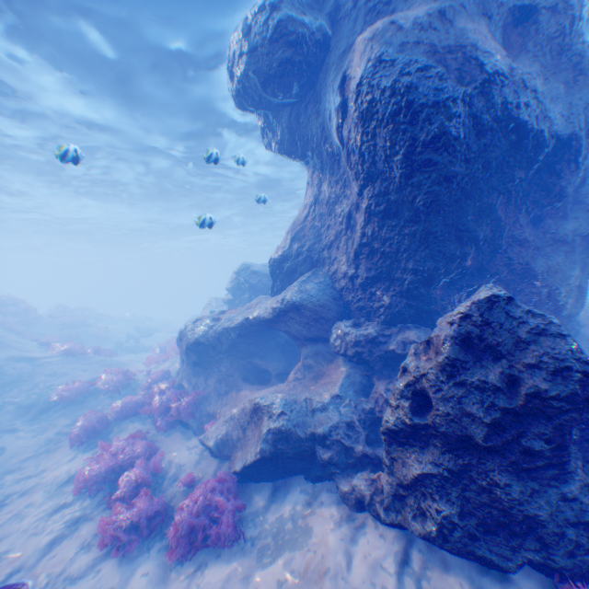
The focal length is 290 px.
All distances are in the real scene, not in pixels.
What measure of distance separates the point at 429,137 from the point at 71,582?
10406mm

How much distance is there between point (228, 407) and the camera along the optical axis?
948 cm

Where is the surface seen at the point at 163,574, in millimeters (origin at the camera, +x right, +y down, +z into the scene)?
(-2465, 5267, 5535)

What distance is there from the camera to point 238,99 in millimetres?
8453

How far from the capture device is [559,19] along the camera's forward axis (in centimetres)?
562

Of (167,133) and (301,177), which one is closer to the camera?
(167,133)

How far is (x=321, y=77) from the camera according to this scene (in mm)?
7477

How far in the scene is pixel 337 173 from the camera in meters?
8.12

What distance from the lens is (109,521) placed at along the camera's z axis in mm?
6320

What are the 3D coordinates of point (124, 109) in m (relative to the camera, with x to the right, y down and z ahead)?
(-8.21, -8.92, 14.23)

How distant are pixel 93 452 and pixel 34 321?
60.6 ft

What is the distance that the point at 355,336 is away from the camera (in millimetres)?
7426

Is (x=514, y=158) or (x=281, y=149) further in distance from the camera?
(x=281, y=149)

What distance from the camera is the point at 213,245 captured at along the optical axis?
176 ft

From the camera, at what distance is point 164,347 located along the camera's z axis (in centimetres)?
2083

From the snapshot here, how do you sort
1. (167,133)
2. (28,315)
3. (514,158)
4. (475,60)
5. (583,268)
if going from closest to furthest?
(475,60) < (514,158) < (583,268) < (167,133) < (28,315)

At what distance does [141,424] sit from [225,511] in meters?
5.95

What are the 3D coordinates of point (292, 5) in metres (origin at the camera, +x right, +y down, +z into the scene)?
(-0.05, -6.50, 6.61)

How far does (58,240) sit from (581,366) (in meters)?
57.0

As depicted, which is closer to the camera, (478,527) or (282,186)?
(478,527)

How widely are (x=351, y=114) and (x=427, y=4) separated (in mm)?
2335

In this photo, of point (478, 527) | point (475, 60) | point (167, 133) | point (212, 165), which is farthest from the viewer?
point (212, 165)

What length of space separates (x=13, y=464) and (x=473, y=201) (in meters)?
14.6
